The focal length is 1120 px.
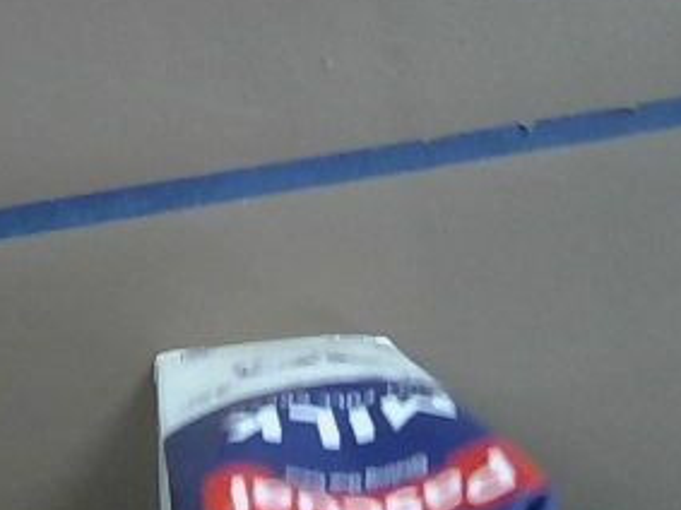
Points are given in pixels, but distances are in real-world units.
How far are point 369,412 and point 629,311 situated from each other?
0.578 feet

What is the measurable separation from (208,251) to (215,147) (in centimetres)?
3.3

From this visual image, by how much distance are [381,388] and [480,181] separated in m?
0.144

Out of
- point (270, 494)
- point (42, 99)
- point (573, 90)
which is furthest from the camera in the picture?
point (573, 90)

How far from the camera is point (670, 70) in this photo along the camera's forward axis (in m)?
0.369

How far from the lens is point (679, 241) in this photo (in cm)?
37.4

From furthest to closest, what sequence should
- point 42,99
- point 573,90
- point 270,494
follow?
point 573,90 > point 42,99 > point 270,494

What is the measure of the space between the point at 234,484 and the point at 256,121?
17.6cm

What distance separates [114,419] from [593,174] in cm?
17.1

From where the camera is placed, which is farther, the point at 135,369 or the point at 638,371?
the point at 638,371

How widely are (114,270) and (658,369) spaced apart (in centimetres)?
17.9

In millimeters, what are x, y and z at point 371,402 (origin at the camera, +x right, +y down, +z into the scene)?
(6, 29, 224)

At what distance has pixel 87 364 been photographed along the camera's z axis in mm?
347

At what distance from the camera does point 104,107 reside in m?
0.341

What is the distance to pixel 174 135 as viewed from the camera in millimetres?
345

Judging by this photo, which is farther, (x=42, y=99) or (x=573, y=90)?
(x=573, y=90)

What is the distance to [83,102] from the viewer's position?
1.114 ft

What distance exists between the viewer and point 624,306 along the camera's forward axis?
0.373 metres

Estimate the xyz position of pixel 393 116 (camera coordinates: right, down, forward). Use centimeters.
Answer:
(1.7, -4.4, 35.5)

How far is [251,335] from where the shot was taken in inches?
13.93

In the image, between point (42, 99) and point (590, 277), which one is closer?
point (42, 99)

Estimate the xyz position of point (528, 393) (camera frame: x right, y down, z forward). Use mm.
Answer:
(60, 44, 370)

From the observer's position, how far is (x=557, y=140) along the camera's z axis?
1.196 feet
